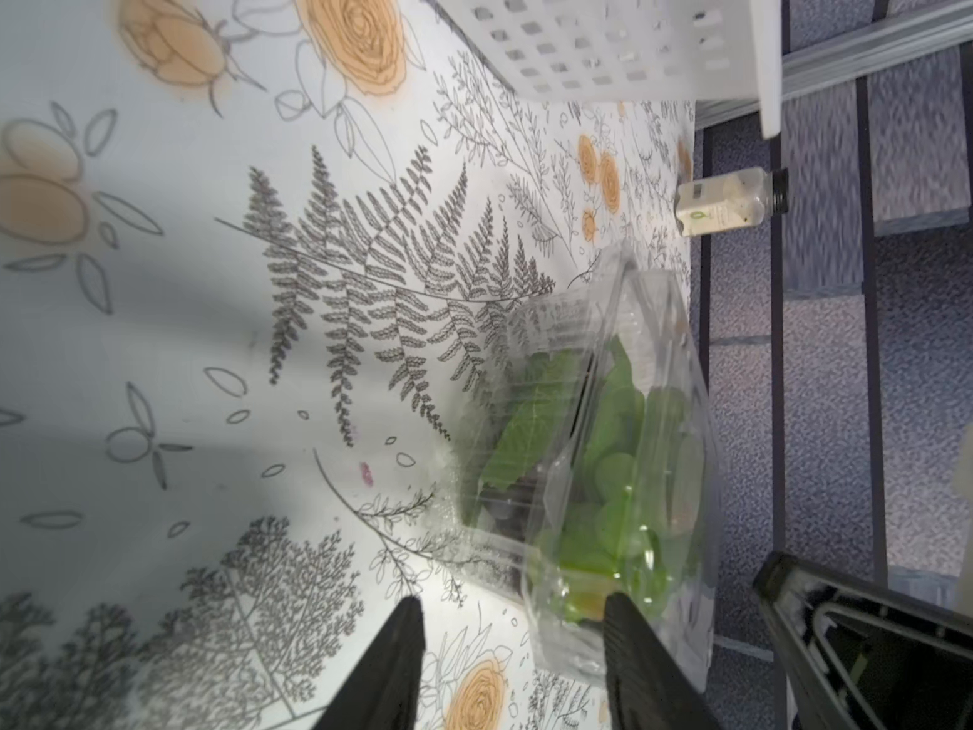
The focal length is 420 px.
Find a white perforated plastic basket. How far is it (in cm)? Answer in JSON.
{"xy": [587, 51], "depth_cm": 15.1}
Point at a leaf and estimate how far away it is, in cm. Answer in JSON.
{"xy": [91, 275], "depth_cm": 7.9}
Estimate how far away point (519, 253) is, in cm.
20.3
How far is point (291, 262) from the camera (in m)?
0.11
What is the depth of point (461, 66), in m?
0.17
